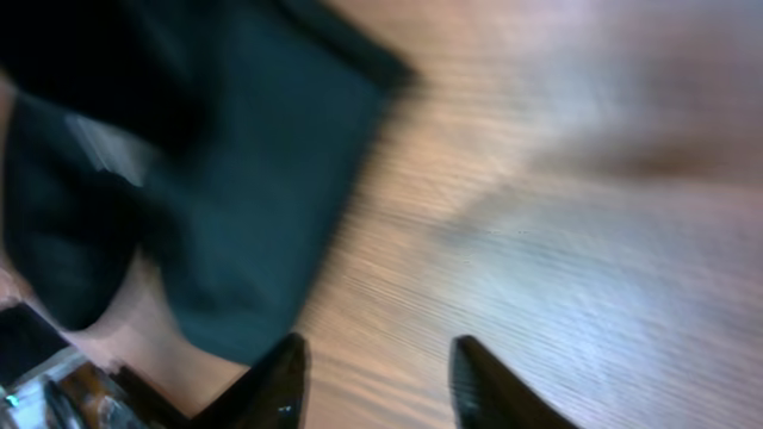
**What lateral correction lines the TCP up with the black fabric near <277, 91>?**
left 45 mm

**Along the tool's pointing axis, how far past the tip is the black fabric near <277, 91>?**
104 mm

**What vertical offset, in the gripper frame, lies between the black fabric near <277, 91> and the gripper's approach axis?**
up 49 mm

